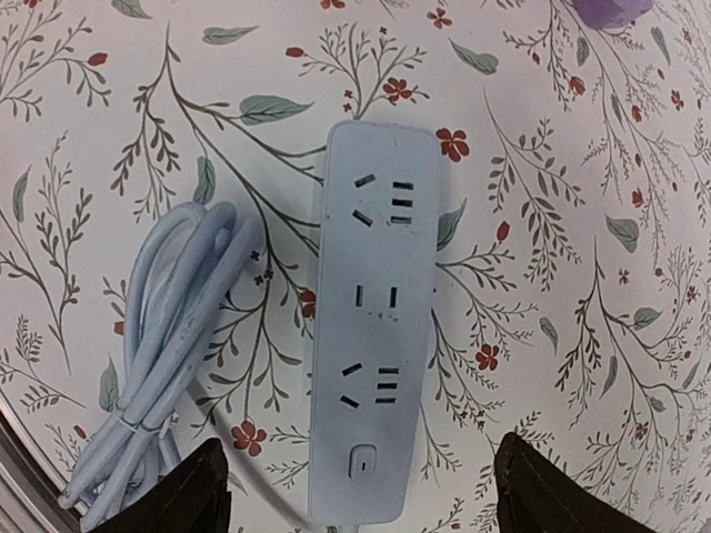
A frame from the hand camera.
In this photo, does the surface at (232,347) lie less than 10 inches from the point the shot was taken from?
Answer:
yep
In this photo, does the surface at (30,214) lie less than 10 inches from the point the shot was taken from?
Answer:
yep
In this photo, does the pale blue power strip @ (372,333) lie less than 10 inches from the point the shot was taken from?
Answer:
yep
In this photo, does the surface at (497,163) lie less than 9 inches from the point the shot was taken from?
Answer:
yep
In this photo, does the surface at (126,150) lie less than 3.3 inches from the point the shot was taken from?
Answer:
nope
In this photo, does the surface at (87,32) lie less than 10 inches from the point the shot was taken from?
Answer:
yep
